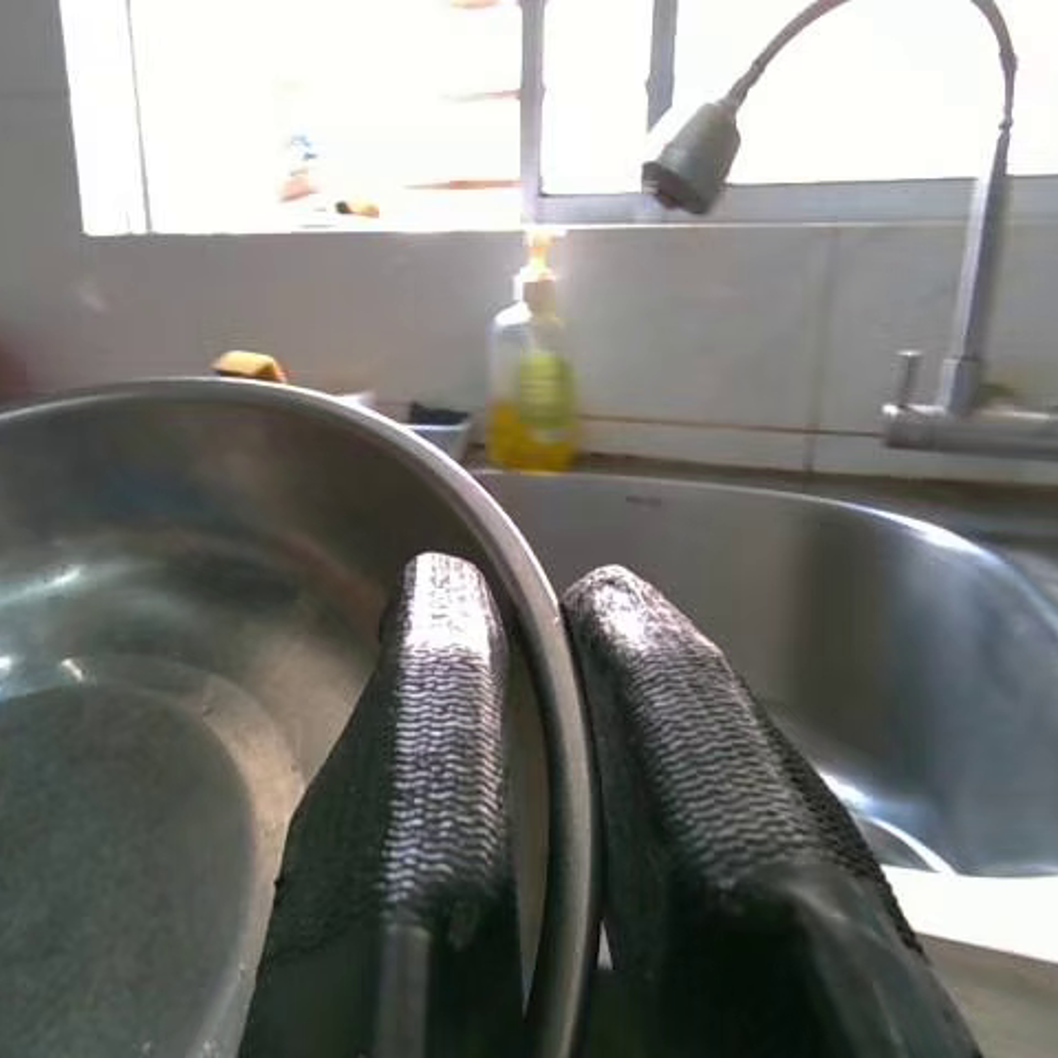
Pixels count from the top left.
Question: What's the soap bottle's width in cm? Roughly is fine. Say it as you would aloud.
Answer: six centimetres

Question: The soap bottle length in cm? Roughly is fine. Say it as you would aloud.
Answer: nineteen centimetres

